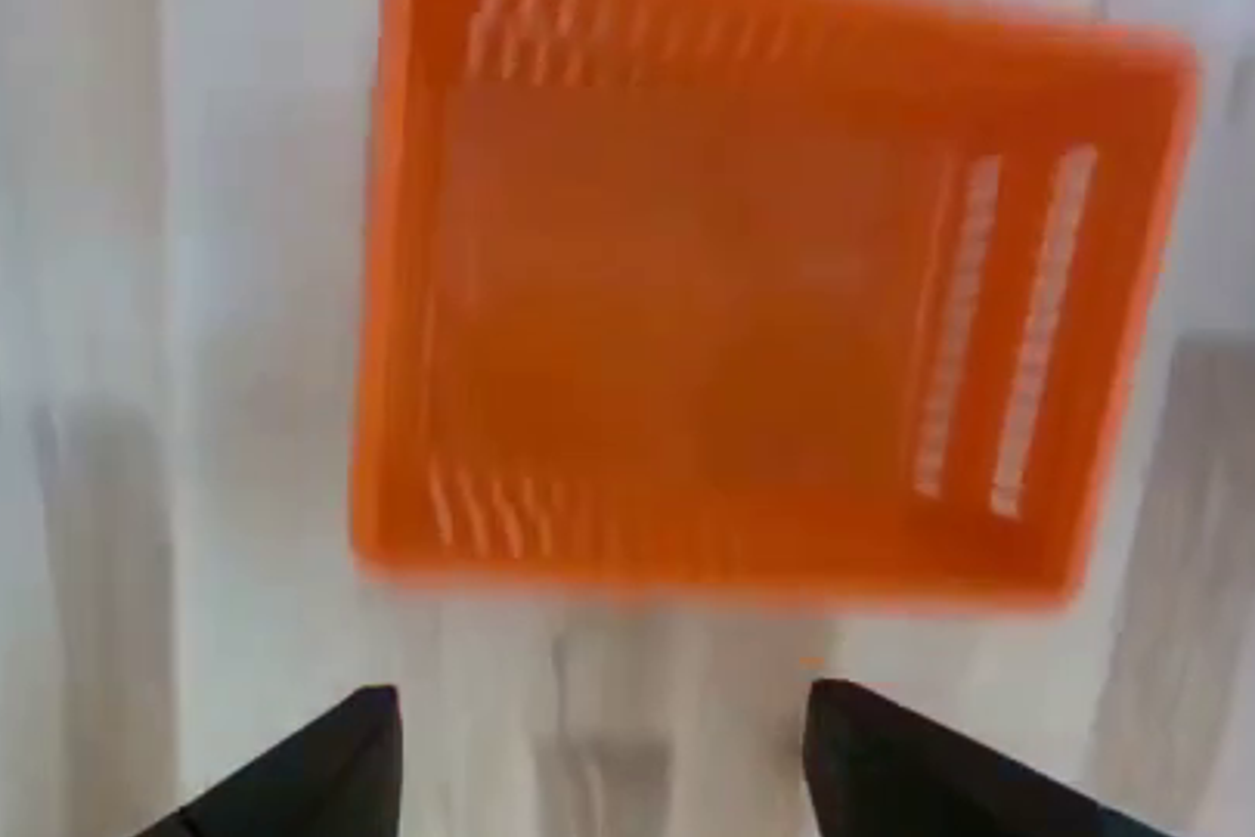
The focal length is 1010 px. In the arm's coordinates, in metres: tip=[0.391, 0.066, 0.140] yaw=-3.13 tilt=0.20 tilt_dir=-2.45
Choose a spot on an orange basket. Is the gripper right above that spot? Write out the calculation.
Orange basket: at (773, 215)
Where the gripper would land: (486, 543)
Gap right in the picture ≈ 0.075 m
Gap up in the picture ≈ 0.069 m
Picture right, in the arm's axes = (cos(yaw), sin(yaw)) = (cos(-3.13), sin(-3.13)) = (-1.000, -0.012)
Picture up, in the arm's axes = (-sin(yaw), cos(yaw)) = (0.012, -1.000)
Move = gap right × picture right + gap up × picture up = 0.075 × (-1.000, -0.012) + 0.069 × (0.012, -1.000) = (-0.074, -0.070) m
New position = tip + move = (0.391, 0.066) + (-0.074, -0.070) = (0.317, -0.004) m
Length of the move = √((-0.074)² + (-0.070)²) = 0.102 m
Lined up (within 0.02 m)? 0.102 ≥ 0.02, so no
